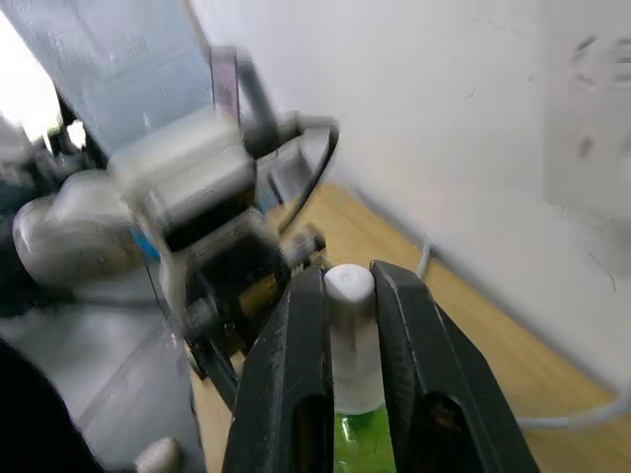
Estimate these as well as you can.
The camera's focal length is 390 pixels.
Nearer to camera: the spot at pixel (494, 82), or the spot at pixel (527, 374)?
Answer: The spot at pixel (494, 82).
Camera distance of the white cap at (351, 288)? Roughly is fine.
Answer: 9 cm.
which is nearer, the spot at pixel (104, 265) or the spot at pixel (240, 244)
Answer: The spot at pixel (240, 244).
what depth is the spot at pixel (242, 313) at
Roughly is fine.
Answer: 17 cm.
